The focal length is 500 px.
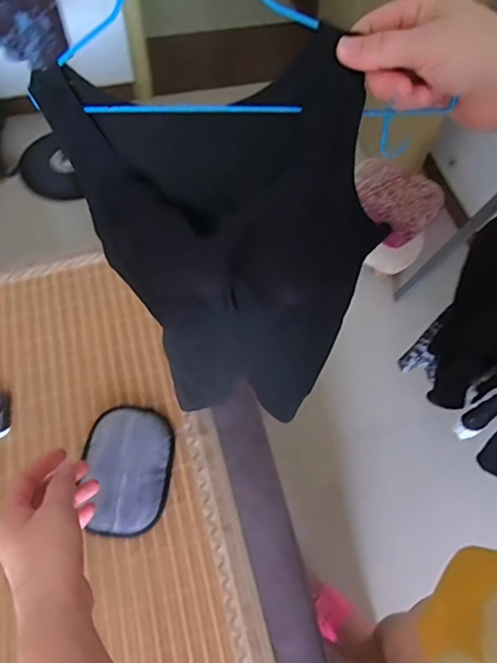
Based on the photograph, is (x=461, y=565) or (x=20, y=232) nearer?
(x=461, y=565)

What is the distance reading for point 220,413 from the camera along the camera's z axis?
81.9 cm

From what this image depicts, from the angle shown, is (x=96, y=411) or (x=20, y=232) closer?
(x=96, y=411)

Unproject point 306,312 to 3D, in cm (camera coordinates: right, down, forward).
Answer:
(6.5, -2.2, 56.9)

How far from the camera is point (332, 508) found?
1.306 metres

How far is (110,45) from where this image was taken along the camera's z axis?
1.633 m

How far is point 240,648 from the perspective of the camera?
0.698 metres

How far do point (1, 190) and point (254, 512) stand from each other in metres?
1.450

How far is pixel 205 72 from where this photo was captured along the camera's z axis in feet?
6.535

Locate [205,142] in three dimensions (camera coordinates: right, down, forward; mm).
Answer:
(-37, -164, 434)

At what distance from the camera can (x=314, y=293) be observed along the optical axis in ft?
1.777

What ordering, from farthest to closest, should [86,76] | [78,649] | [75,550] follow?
[86,76], [75,550], [78,649]

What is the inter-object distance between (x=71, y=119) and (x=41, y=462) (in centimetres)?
30.2

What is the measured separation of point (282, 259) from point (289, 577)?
51.7 centimetres

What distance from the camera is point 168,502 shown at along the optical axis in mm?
789

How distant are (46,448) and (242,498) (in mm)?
326

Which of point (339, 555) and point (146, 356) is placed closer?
point (146, 356)

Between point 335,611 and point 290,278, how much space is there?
0.877 metres

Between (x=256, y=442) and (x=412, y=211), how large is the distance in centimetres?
86.1

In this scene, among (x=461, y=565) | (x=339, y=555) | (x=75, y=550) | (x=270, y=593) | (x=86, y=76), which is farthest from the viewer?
(x=86, y=76)

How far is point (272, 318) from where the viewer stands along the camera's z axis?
597mm

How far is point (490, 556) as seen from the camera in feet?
1.946

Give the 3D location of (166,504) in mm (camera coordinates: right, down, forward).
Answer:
(-128, 271, 786)
